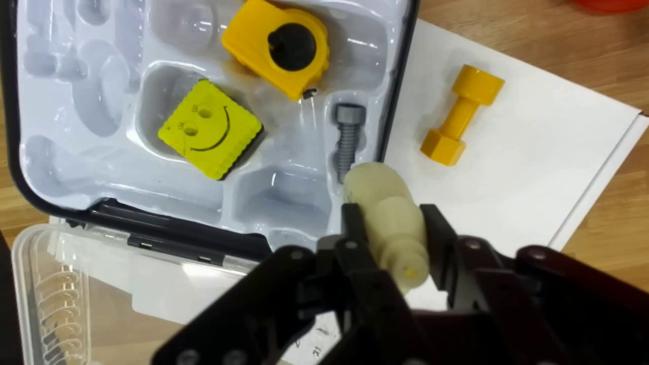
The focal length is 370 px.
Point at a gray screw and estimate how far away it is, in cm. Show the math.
Pixel: (348, 137)
Edge pixels: (342, 183), (351, 104)
Size in pixels = √((351 - 342)² + (183 - 104)²) = 80 px
Actual size ≈ 5.2 cm
Depth = focal length × actual size / size in pixels = 370 × 5.2 / 80 = 24.1 cm
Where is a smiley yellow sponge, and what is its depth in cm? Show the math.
Pixel: (213, 129)
Edge pixels: (179, 105), (242, 155)
Size in pixels = √((242 - 179)² + (155 - 105)²) = 80 px
Actual size ≈ 5.2 cm
Depth = focal length × actual size / size in pixels = 370 × 5.2 / 80 = 24.1 cm
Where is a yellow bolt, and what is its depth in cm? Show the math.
Pixel: (459, 119)
Edge pixels: (438, 161), (485, 72)
Size in pixels = √((485 - 438)² + (161 - 72)²) = 101 px
Actual size ≈ 6.6 cm
Depth = focal length × actual size / size in pixels = 370 × 6.6 / 101 = 24.2 cm
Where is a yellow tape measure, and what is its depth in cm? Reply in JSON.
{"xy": [258, 40], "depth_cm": 23.6}
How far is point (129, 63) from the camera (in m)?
0.254
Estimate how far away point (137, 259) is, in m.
0.344
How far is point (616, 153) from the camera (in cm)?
27.0
